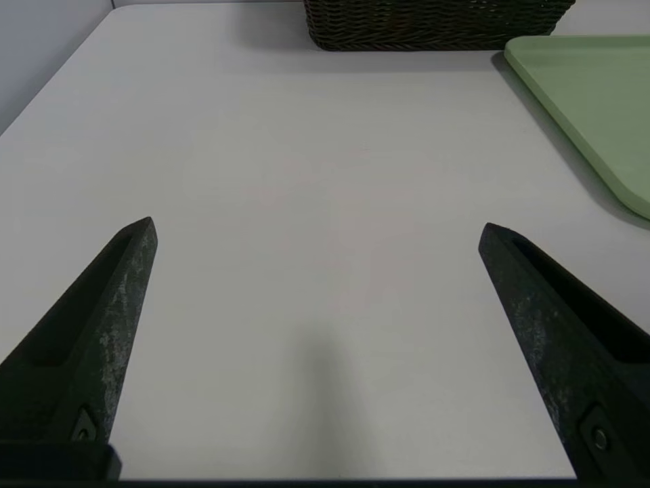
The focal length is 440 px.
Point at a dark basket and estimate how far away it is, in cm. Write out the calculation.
Location: (433, 26)
Edges: (307, 25), (555, 25)
Size in pixels = 555 - 307 = 248 px
True size: about 23.7 cm
Distance from the camera = focal length * true size / size in pixels = 440 * 23.7 / 248 = 42.0 cm
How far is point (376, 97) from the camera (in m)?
0.364
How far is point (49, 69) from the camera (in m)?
0.430
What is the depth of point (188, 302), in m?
0.218
